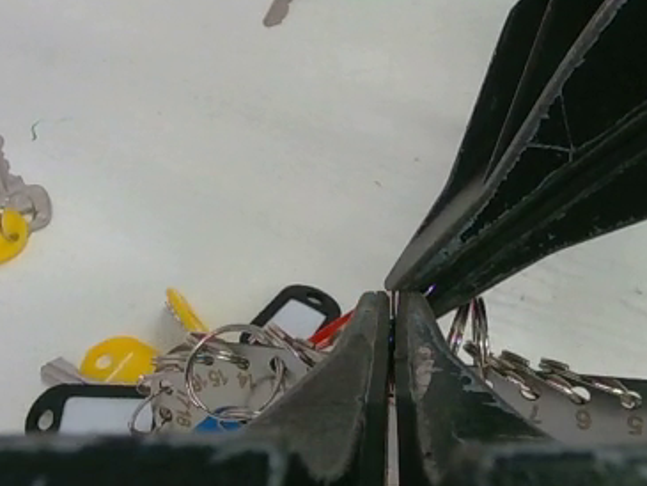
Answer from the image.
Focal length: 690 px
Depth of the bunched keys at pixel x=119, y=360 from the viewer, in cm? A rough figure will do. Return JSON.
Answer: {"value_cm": 23}
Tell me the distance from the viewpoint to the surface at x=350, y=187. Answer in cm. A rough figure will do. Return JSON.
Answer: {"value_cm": 27}
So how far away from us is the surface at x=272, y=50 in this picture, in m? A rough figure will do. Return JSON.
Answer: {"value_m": 0.31}
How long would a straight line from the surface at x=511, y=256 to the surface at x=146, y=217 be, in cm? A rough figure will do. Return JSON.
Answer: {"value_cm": 16}
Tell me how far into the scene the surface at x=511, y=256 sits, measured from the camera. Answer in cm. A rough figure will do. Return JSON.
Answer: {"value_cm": 13}
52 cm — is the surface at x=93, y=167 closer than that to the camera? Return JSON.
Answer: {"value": true}
